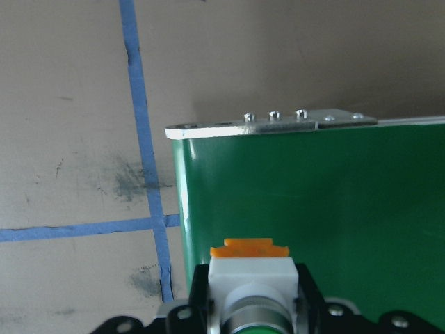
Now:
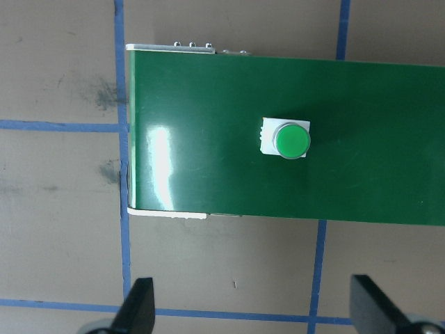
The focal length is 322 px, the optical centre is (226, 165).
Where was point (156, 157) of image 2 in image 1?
hidden
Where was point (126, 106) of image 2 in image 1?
[160, 193]
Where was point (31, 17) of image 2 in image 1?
[1, 81]
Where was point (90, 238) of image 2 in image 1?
out of view
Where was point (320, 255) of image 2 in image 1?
out of view
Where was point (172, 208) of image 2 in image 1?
out of view
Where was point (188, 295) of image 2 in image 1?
out of view
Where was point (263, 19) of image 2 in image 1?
[354, 46]
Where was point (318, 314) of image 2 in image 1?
out of view
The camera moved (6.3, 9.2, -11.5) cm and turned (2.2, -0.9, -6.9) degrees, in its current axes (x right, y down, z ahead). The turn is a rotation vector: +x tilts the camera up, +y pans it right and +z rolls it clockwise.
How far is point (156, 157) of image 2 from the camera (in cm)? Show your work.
In image 1: hidden, so can't triangulate
Depth ≈ 30.6 cm
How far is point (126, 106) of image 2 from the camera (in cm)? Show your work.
In image 1: (160, 193)
Lens distortion: small
Without the rotation = (160, 193) rotated by (-2.2, 0.9, 6.9) degrees = (161, 198)
Disparity in y = 198 − 106 = 92 px
Pixels from centre = 198 − 165 = 33 px
Depth = (focal length × move down − pixels from centre × move ahead) ÷ disparity = (322 × 9.2 − 33 × (-11.5)) ÷ 92 = (2962.4 − (-379.5)) ÷ 92 = 3341.9 ÷ 92 = 36.3 cm
